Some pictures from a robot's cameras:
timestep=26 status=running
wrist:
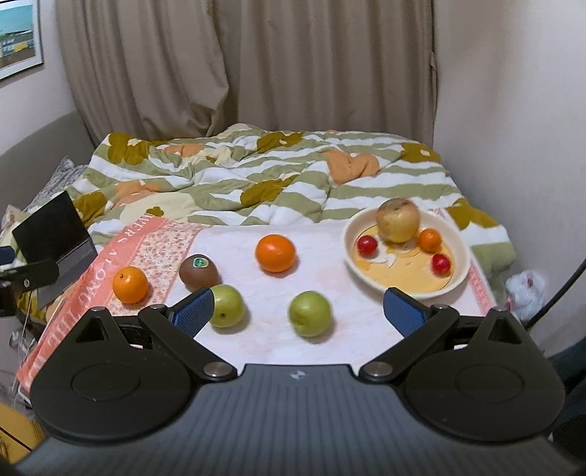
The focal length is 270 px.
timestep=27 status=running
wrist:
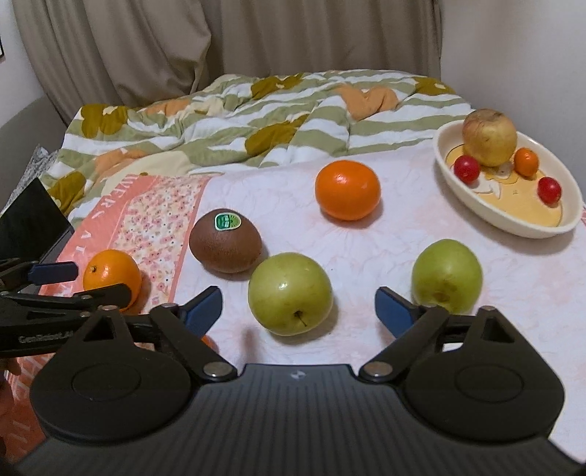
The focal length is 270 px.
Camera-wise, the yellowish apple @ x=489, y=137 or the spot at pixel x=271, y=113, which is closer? the yellowish apple @ x=489, y=137
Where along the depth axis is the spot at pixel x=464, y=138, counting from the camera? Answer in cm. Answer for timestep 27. approx. 26.5 cm
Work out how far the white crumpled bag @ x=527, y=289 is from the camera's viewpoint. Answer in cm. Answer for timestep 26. approx. 58.0 cm
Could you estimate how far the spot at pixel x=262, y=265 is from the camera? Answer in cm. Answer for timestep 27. approx. 16.8 cm
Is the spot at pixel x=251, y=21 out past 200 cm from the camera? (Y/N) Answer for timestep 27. N
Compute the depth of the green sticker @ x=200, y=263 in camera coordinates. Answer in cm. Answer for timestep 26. approx. 36.4 cm
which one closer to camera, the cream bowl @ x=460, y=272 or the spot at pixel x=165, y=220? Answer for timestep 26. the cream bowl @ x=460, y=272
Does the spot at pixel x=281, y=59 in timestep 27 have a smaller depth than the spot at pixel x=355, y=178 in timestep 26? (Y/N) N
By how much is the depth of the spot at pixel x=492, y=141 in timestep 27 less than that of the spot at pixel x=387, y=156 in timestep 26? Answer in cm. 81.5 cm
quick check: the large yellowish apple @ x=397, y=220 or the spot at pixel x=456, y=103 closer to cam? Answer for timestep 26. the large yellowish apple @ x=397, y=220
